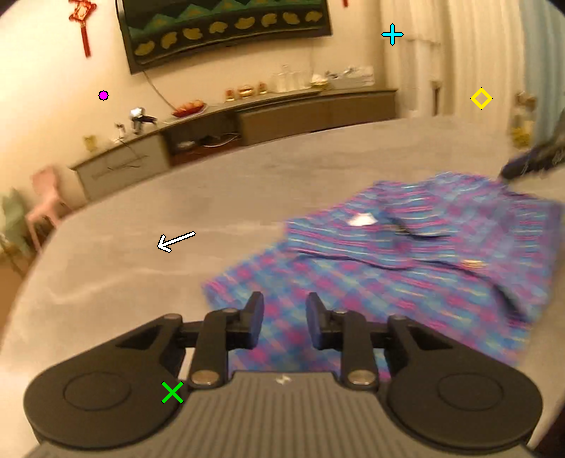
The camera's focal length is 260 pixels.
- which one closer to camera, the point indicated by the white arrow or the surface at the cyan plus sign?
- The point indicated by the white arrow.
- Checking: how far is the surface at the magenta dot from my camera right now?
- ~123 centimetres.
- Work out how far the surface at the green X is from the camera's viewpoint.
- ~5 centimetres.
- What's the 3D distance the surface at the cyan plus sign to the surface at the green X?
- ~204 centimetres.
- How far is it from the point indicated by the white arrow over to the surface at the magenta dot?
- ~163 centimetres.
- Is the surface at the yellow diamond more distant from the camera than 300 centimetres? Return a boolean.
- False
